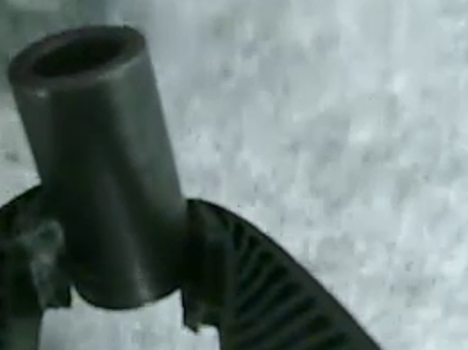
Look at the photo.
[request] Before I do anything, I need to know how wide the dark cylindrical metal sleeve is. (Unit: centimeters) Answer in JSON.
[reply] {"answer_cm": 1.9}
[request] What is the true length of the dark cylindrical metal sleeve, not its size in pixels? (Unit: centimeters) Answer in JSON.
[reply] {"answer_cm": 4.1}
[request] Estimate depth: the dark cylindrical metal sleeve. (Unit: centimeters) Answer in JSON.
[reply] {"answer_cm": 10.6}
